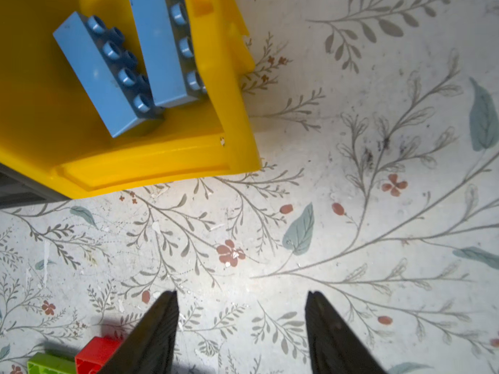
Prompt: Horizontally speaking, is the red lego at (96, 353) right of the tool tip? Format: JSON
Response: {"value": false}

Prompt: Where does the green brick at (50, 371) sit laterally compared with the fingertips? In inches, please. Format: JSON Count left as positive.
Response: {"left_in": 6.6}

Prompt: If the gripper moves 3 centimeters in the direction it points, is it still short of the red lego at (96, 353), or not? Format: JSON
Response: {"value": true}

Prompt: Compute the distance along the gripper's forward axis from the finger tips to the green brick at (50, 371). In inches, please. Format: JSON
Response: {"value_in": 2.0}

